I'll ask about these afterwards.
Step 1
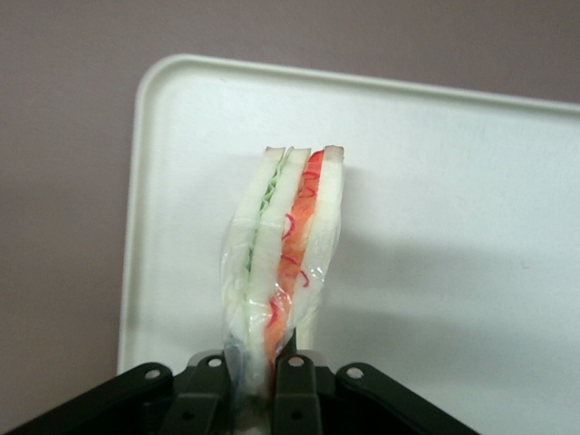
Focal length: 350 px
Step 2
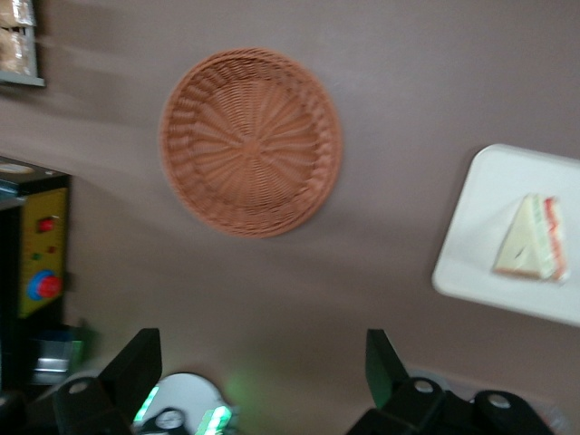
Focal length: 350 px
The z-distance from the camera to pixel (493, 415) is 90 mm.
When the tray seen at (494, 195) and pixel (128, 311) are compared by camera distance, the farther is pixel (128, 311).
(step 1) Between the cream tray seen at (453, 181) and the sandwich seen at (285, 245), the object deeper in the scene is the cream tray.
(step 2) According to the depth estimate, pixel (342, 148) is 591 mm from the camera.
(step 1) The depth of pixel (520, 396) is 259 mm.
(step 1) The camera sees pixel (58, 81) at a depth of 250 mm.
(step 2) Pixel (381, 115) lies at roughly 569 mm from the camera.
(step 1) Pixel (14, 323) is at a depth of 278 mm.
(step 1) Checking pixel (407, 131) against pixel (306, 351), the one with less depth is pixel (306, 351).
